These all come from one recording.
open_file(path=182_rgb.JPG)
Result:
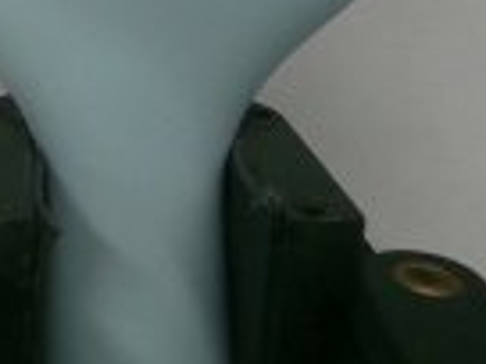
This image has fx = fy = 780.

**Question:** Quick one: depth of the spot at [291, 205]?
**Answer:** 7.8 cm

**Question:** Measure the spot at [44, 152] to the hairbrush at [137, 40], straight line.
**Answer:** 1.6 cm

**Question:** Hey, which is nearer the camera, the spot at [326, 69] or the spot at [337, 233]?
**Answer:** The spot at [337, 233]

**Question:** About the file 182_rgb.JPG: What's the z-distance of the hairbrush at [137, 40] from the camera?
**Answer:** 7.8 cm

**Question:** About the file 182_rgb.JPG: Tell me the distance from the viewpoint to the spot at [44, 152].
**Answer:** 8.3 cm

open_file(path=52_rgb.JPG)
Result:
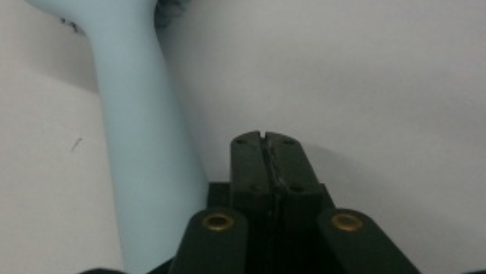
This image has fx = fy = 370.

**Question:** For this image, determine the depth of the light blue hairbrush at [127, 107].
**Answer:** 10.4 cm

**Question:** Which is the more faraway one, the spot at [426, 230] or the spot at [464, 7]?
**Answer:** The spot at [464, 7]

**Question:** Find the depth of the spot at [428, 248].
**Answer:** 10.7 cm

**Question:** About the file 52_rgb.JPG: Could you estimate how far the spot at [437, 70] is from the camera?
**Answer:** 12.5 cm

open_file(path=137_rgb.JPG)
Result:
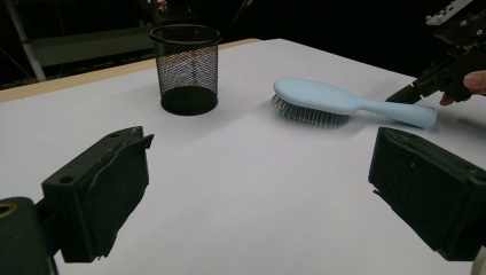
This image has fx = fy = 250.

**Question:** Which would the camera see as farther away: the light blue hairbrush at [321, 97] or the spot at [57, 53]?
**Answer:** The spot at [57, 53]

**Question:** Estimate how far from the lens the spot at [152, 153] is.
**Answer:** 27.3 cm

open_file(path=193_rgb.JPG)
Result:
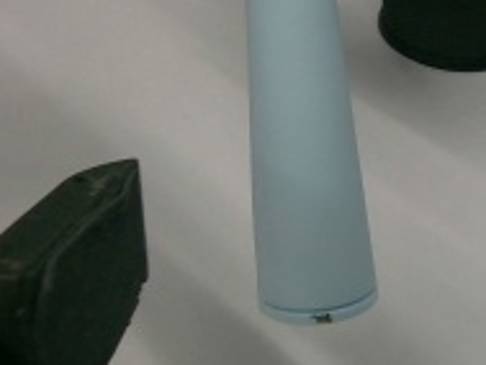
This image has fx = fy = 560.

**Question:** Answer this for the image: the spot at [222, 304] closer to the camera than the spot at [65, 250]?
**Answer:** Nope

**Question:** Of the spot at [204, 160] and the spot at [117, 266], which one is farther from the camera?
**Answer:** The spot at [204, 160]

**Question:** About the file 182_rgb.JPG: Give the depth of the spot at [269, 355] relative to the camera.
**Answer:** 8.0 cm

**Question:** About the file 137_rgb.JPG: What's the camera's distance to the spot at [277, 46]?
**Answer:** 63.9 cm

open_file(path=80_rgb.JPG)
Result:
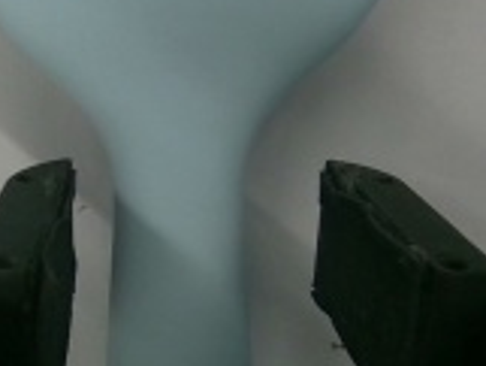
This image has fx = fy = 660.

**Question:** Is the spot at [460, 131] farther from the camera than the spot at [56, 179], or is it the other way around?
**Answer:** The spot at [460, 131]

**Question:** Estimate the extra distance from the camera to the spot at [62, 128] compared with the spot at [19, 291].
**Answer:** 6.1 cm

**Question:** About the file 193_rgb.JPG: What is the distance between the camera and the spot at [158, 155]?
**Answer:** 24.8 cm

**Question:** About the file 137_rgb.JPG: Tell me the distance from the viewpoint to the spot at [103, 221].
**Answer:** 6.8 cm

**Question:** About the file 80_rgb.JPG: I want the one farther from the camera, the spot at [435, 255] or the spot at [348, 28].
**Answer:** The spot at [348, 28]

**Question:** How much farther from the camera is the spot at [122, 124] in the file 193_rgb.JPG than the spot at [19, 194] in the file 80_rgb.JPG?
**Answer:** 18.1 cm

